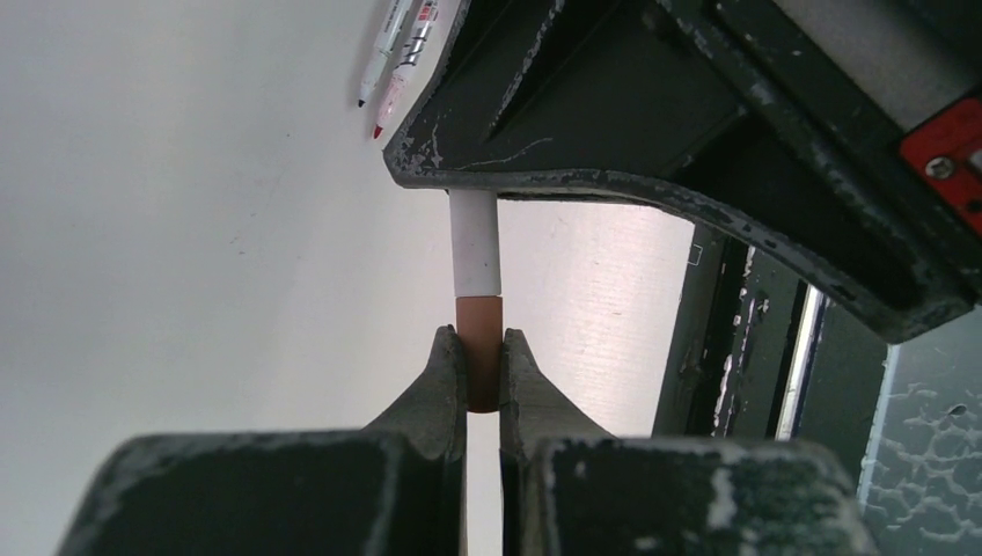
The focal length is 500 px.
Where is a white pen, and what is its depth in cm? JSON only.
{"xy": [373, 72], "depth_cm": 27.0}
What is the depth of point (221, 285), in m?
0.269
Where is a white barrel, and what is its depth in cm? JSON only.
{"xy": [471, 203], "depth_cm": 13.0}
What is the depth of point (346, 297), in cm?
28.0
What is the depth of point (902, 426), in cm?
34.5
